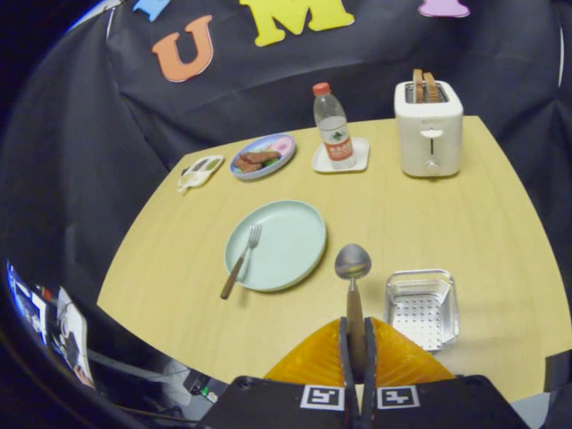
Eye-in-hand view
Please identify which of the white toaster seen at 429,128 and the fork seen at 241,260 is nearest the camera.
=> the white toaster
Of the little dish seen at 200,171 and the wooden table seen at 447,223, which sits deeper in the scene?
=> the little dish
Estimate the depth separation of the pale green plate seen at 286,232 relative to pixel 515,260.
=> roughly 9.1 inches
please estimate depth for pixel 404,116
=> roughly 14.0 inches
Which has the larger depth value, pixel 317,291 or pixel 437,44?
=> pixel 437,44
